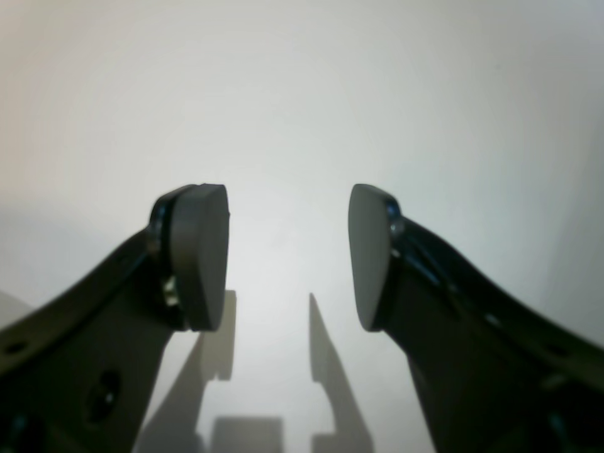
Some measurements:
Which sits closer to the camera, the surface at (380, 283) or the surface at (594, 227), in this frame? Answer in a sentence. -> It's the surface at (380, 283).
How far from the camera would you say the surface at (265, 206) is (inches)? Tell me briefly. -> 8.2 inches or so.
Depth to the surface at (346, 79), please. Measure in inches. Tell me briefly. -> 9.8 inches or so.
Depth reading at the surface at (600, 181) (inches)? Answer in a sentence. -> Its depth is about 9.9 inches.
